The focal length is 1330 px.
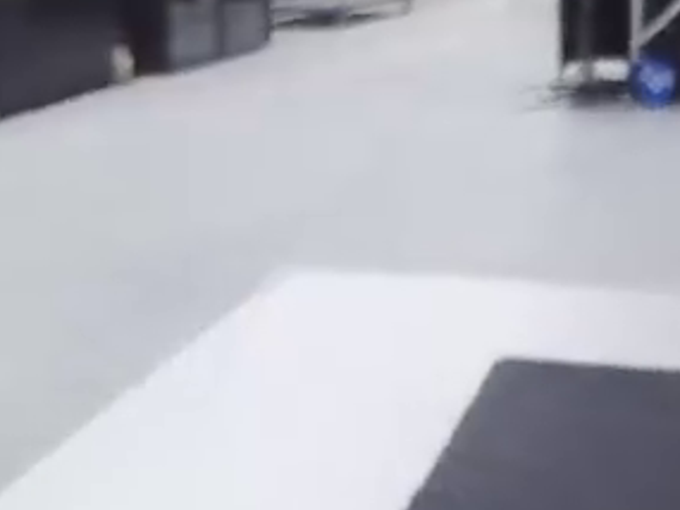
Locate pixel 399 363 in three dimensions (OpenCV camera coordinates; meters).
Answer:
(0.043, 0.077, 0.939)

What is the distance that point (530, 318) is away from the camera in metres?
1.035

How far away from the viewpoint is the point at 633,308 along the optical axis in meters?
1.044

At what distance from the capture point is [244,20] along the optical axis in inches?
287.91

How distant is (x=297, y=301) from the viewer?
3.642ft

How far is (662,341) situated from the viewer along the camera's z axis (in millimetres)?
958

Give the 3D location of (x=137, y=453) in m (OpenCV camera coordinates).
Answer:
(-0.129, 0.121, 0.804)

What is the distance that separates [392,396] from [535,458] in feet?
0.487

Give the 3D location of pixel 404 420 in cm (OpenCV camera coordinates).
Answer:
(4.1, 10.5, 83.1)

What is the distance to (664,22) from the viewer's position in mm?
6717

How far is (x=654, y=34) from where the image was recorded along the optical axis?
676.8cm

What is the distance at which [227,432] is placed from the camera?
0.833 metres

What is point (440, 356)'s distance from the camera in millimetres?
950
